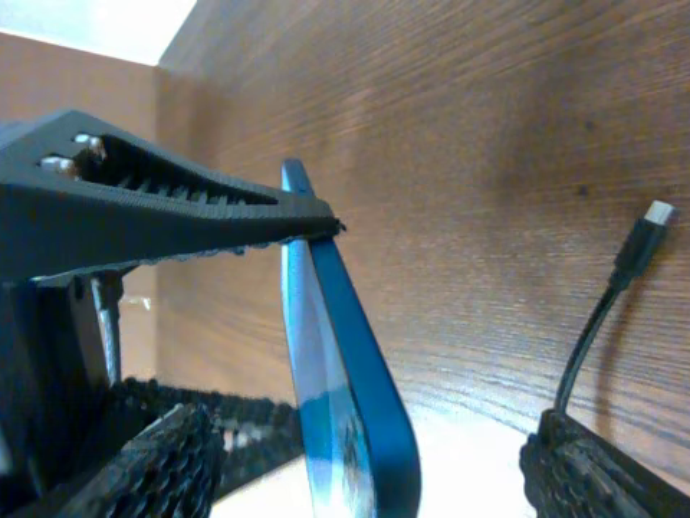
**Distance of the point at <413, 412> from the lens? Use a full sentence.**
From where the picture was taken, the point at <413, 412> is about 26.2 centimeters away.

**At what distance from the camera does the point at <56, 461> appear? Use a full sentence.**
In this image, the depth of the point at <56, 461> is roughly 13.5 centimeters.

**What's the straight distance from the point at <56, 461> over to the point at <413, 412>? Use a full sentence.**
The vector from the point at <56, 461> to the point at <413, 412> has a length of 17.7 centimeters.

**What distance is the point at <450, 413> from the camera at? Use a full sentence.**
Relative to the camera, the point at <450, 413> sits at a depth of 23.6 centimeters.

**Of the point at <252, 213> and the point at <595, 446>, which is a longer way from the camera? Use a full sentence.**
Ranking the point at <252, 213> and the point at <595, 446> by depth, the farther comes out as the point at <252, 213>.

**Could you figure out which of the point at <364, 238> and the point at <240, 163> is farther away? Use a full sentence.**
Of the point at <364, 238> and the point at <240, 163>, the more distant from the viewpoint is the point at <240, 163>.

